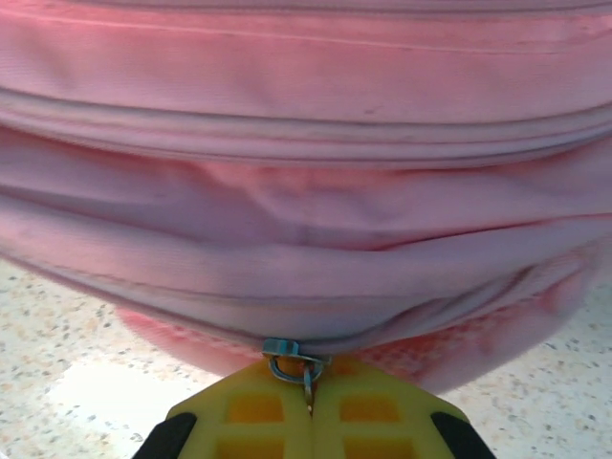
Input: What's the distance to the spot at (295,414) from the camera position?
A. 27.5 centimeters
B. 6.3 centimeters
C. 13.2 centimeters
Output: B
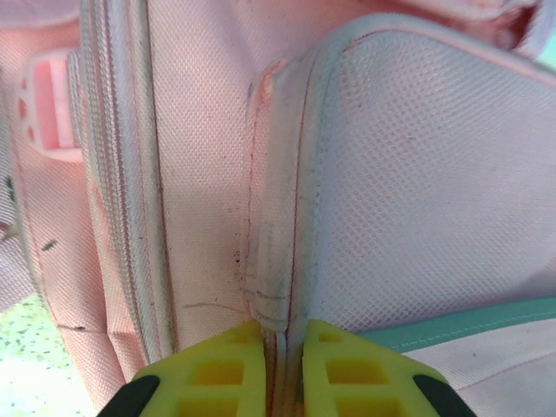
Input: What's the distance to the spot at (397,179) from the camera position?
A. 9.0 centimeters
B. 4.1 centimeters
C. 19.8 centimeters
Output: A
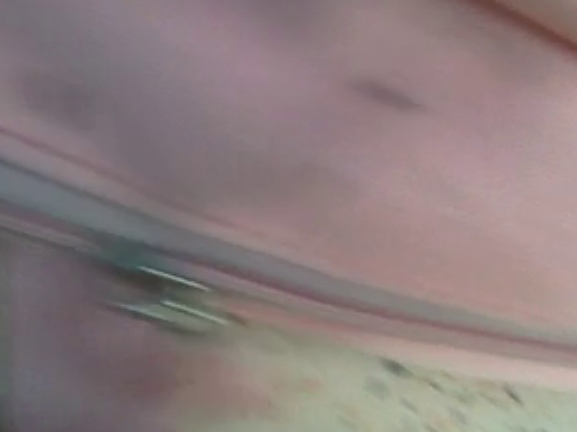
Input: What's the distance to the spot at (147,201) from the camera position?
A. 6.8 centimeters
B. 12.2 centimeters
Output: B
